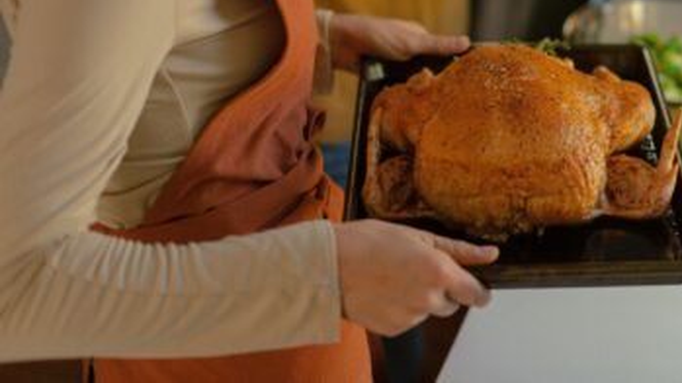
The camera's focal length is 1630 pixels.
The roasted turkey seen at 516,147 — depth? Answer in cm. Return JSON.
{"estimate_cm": 148.6}

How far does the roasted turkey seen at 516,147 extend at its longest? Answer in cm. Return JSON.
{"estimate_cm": 28.5}

